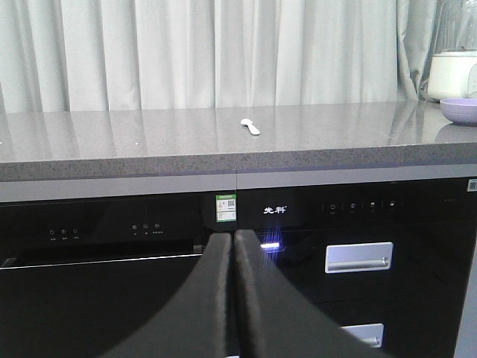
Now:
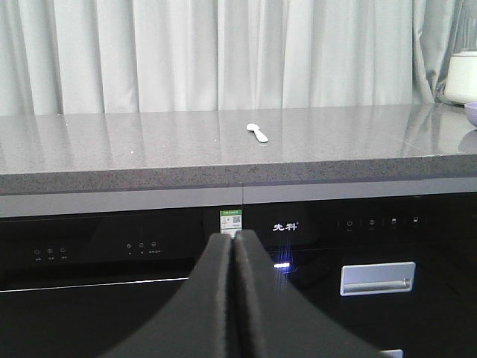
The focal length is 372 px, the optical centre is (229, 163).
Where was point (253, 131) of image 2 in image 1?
[246, 125]
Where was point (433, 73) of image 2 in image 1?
[417, 72]
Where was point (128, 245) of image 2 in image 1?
[134, 226]
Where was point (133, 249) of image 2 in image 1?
[138, 230]
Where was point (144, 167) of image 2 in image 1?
[148, 155]
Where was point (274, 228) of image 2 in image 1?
[265, 211]
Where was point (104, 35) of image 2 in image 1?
[108, 37]
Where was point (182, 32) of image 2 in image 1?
[181, 34]
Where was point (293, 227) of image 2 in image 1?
[282, 210]
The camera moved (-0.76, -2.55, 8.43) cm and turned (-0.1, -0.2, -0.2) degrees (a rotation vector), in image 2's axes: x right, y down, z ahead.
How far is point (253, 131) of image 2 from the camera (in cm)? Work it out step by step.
Match in image 1: (246, 125)
Lens distortion: small
With the camera's turn undone = (246, 125) rotated by (0.1, 0.2, 0.2) degrees = (247, 124)
Shift in y = 124 - 131 = -7 px, too small to triangulate
Depth ≈ 95.6 cm
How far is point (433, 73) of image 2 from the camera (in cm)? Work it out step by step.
Match in image 1: (417, 72)
Lens distortion: small
With the camera's turn undone = (417, 72) rotated by (0.1, 0.2, 0.2) degrees = (419, 72)
Shift in x = 419 - 433 = -14 px
Pixels from centre = 419 - 229 = 190 px
Depth = (focal length * move right - pixels from centre * move ahead) / shift = (372 * (-0.76) - 190 * 8.43) / (-14) = (-282.72 - 1601.7) / (-14) = -1884.42 / (-14) = 134.6 cm
